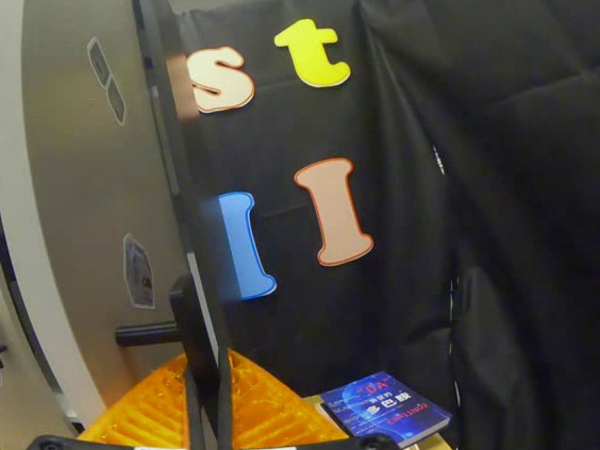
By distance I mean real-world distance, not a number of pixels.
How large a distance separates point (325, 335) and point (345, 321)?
0.075 metres

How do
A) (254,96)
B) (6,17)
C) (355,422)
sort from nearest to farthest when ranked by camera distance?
(6,17)
(355,422)
(254,96)

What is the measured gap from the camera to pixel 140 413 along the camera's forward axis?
84 mm

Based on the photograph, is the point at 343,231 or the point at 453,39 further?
the point at 343,231

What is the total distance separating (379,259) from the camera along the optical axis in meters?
1.017

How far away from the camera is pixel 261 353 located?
91.3 cm

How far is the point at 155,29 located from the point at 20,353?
0.502m

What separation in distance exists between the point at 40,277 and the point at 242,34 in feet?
3.444

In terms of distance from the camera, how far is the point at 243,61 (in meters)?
0.878

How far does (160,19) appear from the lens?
0.305 metres

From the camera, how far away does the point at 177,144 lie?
0.298 meters

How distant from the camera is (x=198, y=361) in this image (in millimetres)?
113

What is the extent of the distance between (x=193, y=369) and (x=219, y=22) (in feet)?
3.565

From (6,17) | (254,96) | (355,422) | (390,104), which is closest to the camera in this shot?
(6,17)

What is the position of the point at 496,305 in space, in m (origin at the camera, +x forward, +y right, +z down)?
(0.822, 0.565, 0.252)

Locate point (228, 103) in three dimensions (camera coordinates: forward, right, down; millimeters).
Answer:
(852, -181, -371)

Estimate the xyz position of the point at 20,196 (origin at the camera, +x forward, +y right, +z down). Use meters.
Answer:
(0.076, -0.082, -0.009)

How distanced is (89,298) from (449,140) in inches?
36.42

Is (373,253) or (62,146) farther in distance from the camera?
(373,253)

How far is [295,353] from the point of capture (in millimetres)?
946

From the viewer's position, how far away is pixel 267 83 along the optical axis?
90.0 centimetres

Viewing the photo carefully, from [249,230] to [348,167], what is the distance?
0.356 m

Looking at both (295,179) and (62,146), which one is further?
(295,179)
